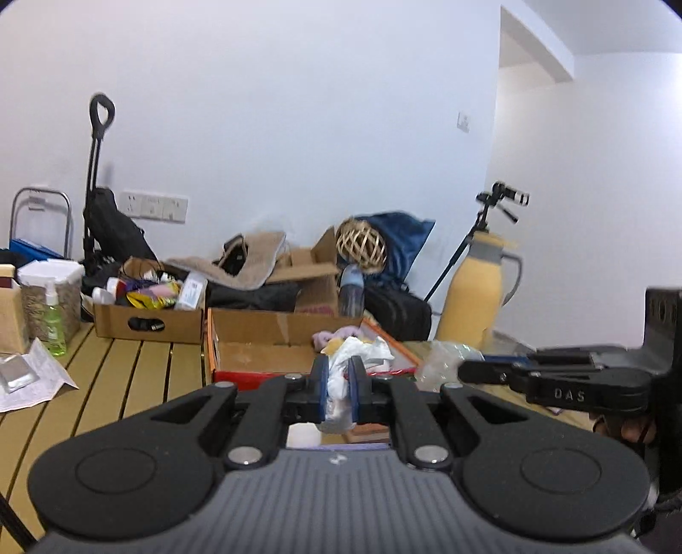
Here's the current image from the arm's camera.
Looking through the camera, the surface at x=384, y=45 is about 1.100m away.
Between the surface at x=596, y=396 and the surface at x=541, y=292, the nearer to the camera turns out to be the surface at x=596, y=396.
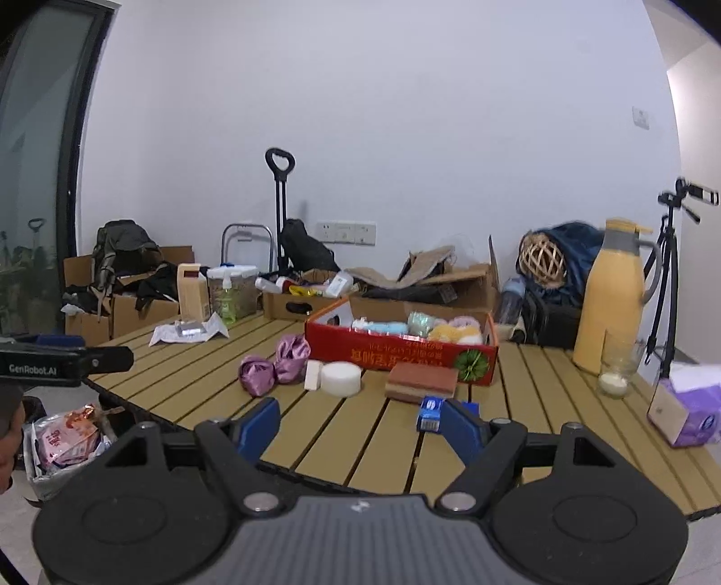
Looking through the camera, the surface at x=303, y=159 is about 1.313m away.
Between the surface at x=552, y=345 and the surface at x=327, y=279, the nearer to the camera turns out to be the surface at x=552, y=345.
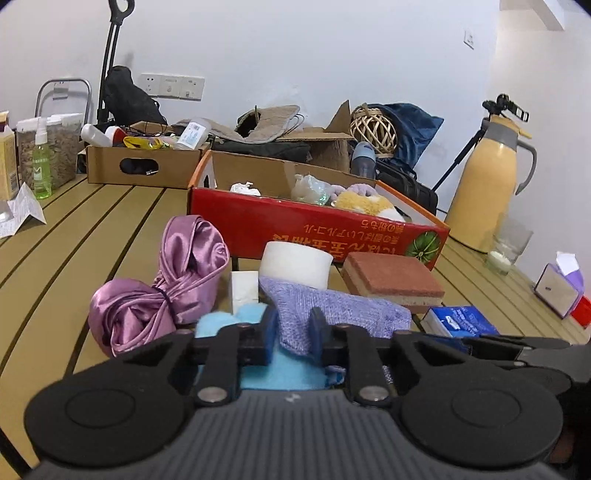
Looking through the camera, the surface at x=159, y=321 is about 0.145m away.
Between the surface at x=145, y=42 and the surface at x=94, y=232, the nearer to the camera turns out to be the surface at x=94, y=232.
